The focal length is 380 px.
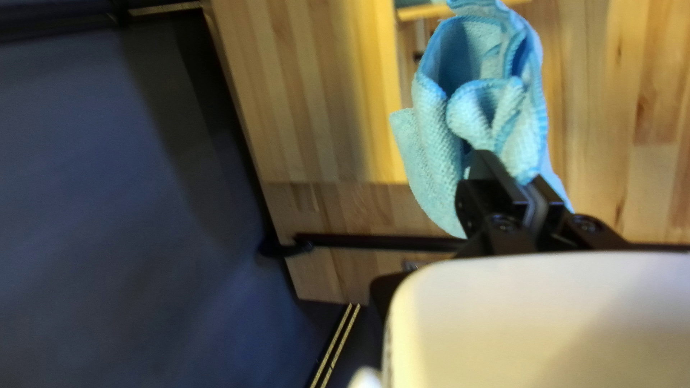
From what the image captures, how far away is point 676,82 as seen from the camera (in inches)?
16.63

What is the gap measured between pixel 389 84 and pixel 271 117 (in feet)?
0.47

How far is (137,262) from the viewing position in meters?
0.51

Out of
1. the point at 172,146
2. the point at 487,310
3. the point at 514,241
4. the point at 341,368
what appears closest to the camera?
the point at 487,310

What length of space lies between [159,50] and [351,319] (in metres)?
0.81

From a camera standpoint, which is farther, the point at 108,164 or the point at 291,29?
the point at 108,164

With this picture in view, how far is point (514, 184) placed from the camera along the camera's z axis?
12.3 cm

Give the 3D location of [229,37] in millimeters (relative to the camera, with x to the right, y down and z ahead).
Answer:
(-120, -157, 407)

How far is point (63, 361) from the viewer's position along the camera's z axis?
16.77 inches

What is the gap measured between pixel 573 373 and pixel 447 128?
109 mm

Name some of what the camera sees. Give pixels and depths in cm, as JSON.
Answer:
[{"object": "light blue towel", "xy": [473, 107], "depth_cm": 14.2}]

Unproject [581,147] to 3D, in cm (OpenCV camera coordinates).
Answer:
(30.9, -4.8, 48.7)

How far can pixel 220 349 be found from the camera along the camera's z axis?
25.33 inches

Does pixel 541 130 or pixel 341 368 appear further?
pixel 341 368

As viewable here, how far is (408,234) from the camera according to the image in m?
0.64

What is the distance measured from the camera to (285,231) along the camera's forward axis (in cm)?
74.1

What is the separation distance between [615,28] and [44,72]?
63.2 cm

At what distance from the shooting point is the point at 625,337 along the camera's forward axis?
0.203 ft
